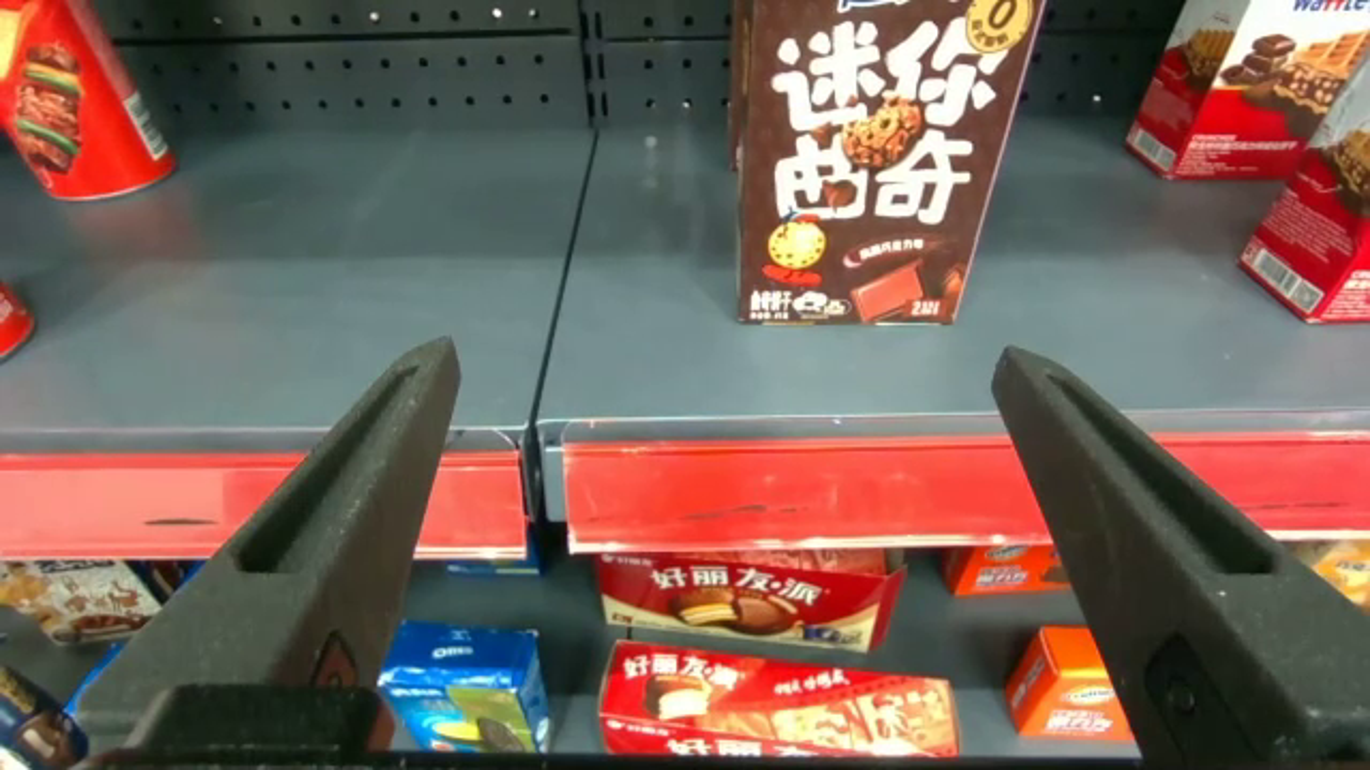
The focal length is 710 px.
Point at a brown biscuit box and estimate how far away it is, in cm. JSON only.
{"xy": [883, 78], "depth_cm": 23.3}
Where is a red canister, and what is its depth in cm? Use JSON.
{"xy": [73, 114], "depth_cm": 38.0}
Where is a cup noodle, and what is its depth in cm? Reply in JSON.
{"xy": [1257, 60], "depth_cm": 35.1}
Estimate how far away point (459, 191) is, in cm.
40.3
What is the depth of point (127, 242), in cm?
36.5
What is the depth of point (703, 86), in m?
0.483
